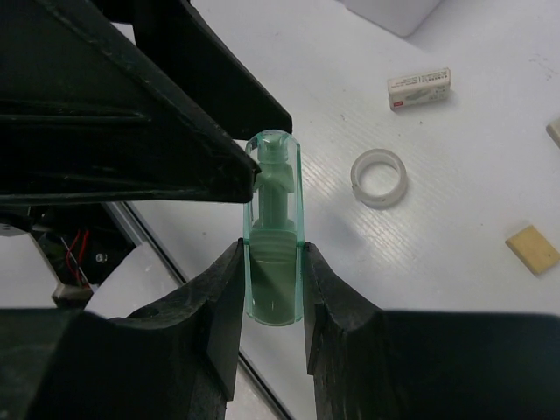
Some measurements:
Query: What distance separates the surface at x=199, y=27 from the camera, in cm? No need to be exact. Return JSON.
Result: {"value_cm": 15}
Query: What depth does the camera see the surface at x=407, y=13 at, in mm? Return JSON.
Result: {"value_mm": 326}
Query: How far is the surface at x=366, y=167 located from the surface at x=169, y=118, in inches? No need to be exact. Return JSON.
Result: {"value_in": 10}
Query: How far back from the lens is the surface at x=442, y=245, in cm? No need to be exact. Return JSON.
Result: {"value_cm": 30}
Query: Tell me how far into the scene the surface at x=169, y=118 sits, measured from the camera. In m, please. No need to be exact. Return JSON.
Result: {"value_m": 0.09}
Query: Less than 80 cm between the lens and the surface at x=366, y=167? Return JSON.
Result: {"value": true}
